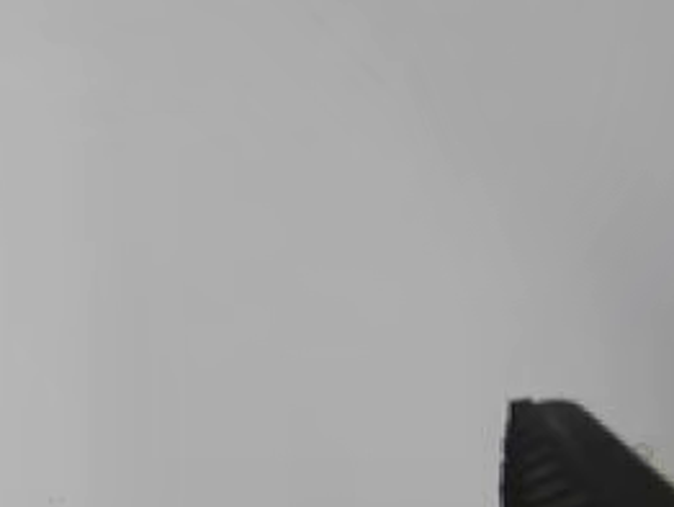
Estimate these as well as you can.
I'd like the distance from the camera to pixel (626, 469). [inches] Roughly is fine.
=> 4 in.
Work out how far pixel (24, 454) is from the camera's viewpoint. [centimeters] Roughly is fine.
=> 39 cm.
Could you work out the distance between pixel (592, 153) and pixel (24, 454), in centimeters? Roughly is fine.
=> 23 cm.
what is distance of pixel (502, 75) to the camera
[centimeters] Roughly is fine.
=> 50 cm.
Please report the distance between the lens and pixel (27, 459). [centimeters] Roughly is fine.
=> 38 cm.
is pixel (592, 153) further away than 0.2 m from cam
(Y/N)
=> Y.
